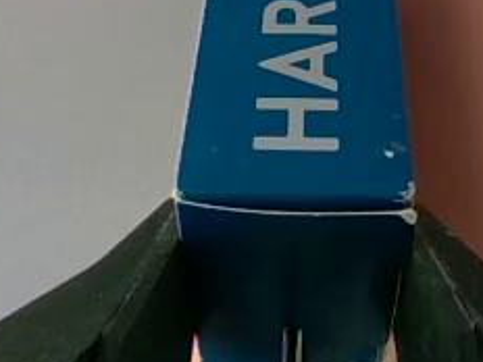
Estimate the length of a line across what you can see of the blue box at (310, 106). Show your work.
Actual span ≈ 3.3 cm
Endpoints: (190, 106), (404, 106)
Span in the image = 404 − 190 = 214 px
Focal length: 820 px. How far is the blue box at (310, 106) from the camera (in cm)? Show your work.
Depth = focal length × actual span ÷ span in the image = 820 × 3.3 ÷ 214 = 12.6 cm
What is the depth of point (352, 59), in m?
0.134
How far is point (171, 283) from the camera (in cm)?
11.3
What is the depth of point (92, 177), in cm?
64.5
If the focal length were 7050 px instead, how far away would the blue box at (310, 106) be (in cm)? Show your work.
Depth = focal length × actual span ÷ span in the image = 7050 × 3.3 ÷ 214 = 108.7 cm
